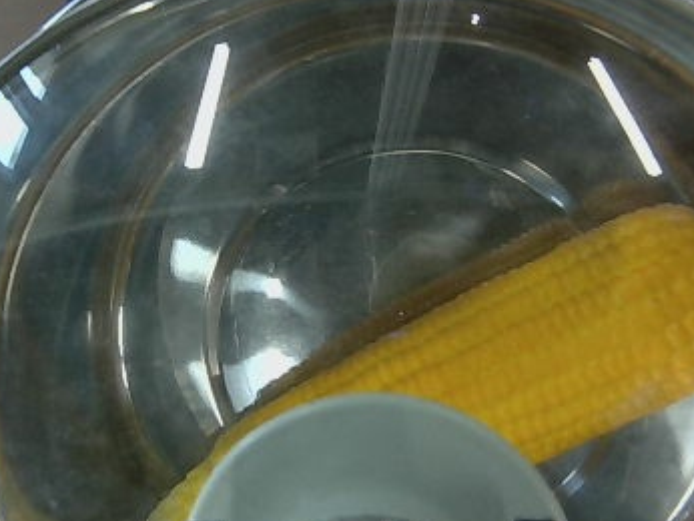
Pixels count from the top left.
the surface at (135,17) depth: 8.0 in
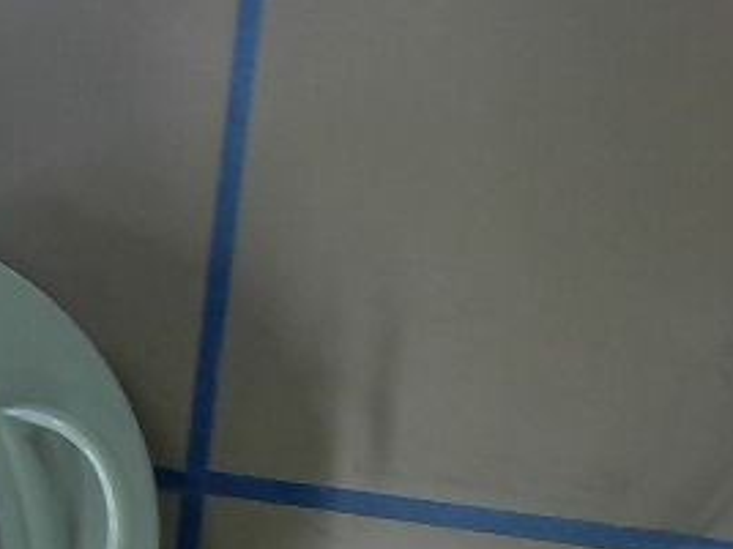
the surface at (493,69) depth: 19.4 in
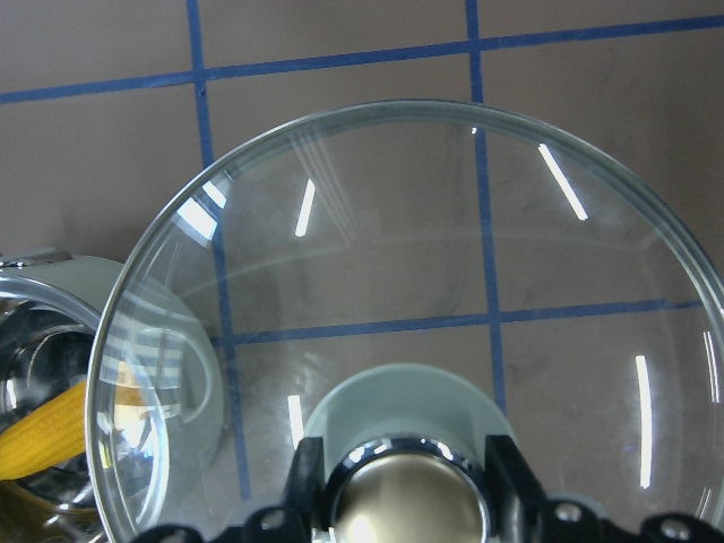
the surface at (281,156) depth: 8.2 in
